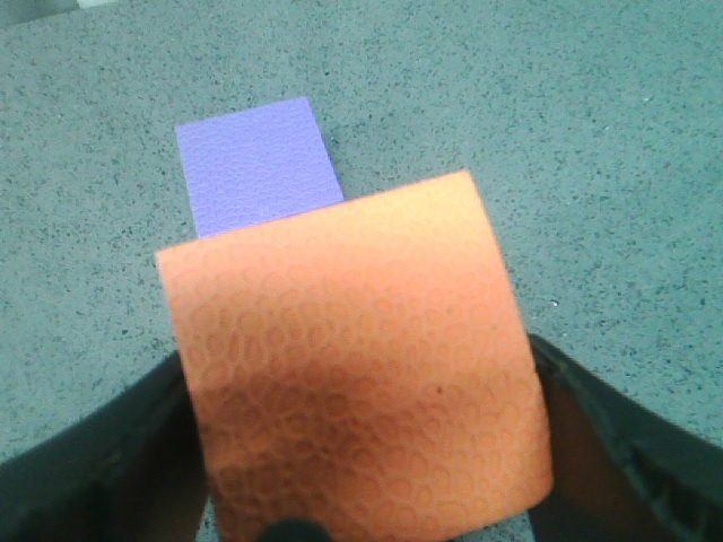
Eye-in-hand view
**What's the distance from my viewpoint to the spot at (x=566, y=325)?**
It's 26.3 centimeters away.

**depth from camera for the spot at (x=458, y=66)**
34.3 centimeters, roughly.

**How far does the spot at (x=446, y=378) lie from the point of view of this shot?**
The camera is 9.4 centimeters from the spot at (x=446, y=378).

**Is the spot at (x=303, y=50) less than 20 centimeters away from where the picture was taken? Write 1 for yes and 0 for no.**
0

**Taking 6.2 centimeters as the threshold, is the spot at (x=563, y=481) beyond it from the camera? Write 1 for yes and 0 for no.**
1

